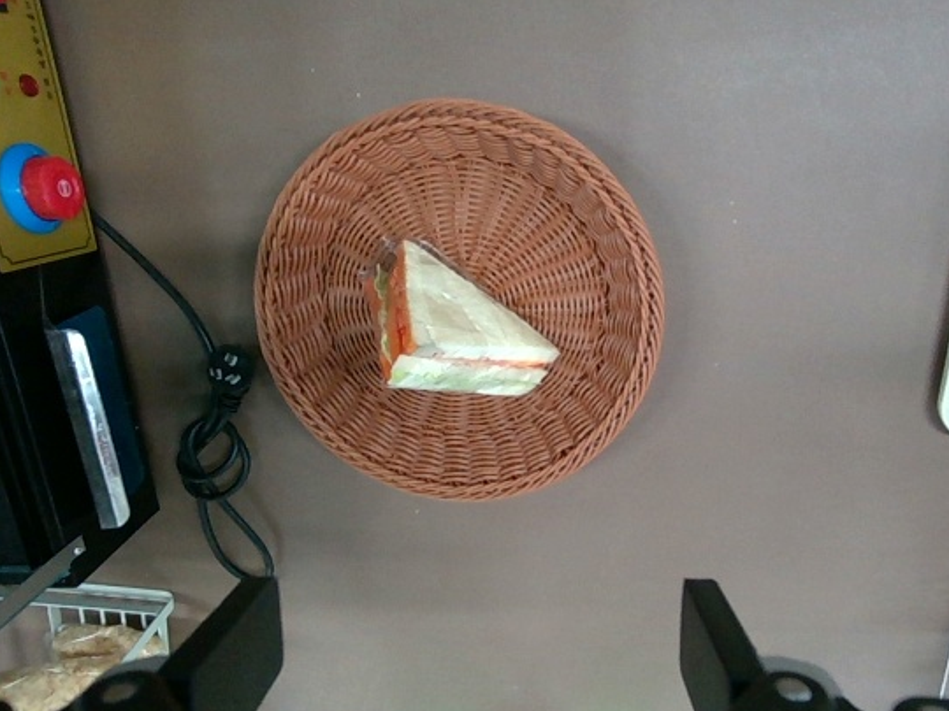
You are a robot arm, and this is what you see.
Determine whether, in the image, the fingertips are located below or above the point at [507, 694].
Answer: Above.
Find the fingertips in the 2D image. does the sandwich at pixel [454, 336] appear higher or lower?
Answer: Higher.
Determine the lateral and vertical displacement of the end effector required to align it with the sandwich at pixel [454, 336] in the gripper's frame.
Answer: Left: 0.039 m and up: 0.028 m.
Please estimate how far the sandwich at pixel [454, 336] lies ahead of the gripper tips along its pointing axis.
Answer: 0.281 m.
